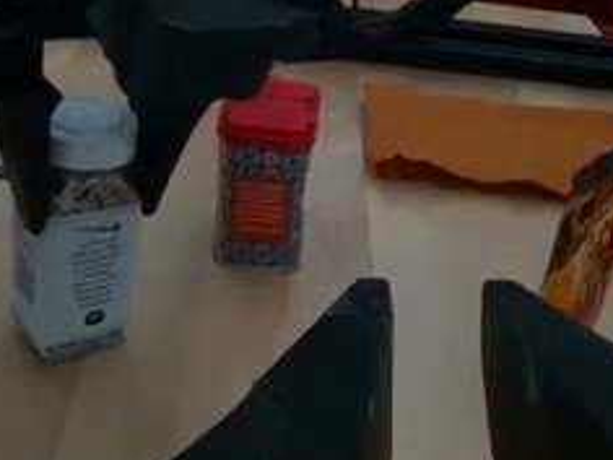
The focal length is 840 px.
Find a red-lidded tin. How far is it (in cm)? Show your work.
Position in the image: (266, 126)
Edges: (220, 172), (304, 174)
Size in pixels = sqrt((304 - 220)^2 + (174 - 172)^2) = 84 px
True size: about 4.0 cm
Depth = focal length * true size / size in pixels = 840 * 4.0 / 84 = 40.0 cm
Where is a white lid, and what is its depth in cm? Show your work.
Position in the image: (92, 120)
Edges: (93, 97), (93, 170)
Size in pixels = 170 - 97 = 73 px
True size: about 2.9 cm
Depth = focal length * true size / size in pixels = 840 * 2.9 / 73 = 33.4 cm
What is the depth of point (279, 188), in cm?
40.3
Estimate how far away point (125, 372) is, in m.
0.36
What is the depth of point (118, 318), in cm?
36.5
